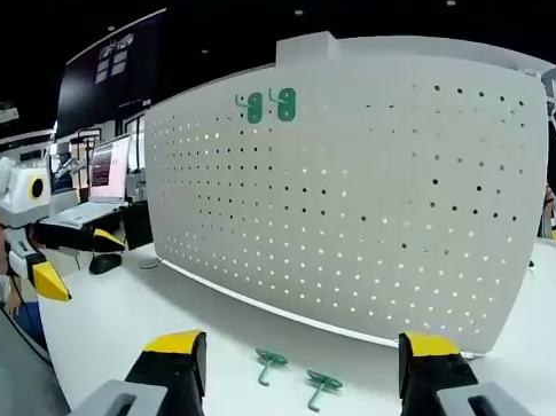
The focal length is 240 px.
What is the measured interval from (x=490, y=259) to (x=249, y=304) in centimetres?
37.3

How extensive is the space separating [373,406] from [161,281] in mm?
459

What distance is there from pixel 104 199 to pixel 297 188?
0.825 m

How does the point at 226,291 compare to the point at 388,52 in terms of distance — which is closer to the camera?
the point at 226,291

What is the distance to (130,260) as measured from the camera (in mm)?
561

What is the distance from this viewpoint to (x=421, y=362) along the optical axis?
0.066m

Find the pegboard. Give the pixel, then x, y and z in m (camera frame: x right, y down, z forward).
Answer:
[376,193], at (0.110, -0.018, 0.255)

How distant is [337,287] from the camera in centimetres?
30.4

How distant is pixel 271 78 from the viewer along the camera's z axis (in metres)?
0.298

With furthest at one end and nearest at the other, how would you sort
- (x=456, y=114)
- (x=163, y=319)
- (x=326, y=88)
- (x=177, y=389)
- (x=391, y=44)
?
(x=391, y=44) → (x=163, y=319) → (x=326, y=88) → (x=456, y=114) → (x=177, y=389)

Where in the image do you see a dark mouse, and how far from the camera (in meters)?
(101,264), 0.486 meters

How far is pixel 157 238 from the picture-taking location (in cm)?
54.3

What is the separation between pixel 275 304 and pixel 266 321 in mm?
33

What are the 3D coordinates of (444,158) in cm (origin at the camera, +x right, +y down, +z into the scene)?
(17.2, -5.4, 20.6)

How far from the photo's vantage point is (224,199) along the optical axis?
38.5cm

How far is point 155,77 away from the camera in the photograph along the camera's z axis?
1.882 ft

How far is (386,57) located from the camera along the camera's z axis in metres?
0.215

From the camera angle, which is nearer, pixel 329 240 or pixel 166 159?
pixel 329 240

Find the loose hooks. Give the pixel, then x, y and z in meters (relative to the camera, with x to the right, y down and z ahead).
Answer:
(323,381), at (0.048, 0.195, 0.219)

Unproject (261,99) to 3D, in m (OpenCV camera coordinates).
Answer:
(-0.024, -0.150, 0.311)
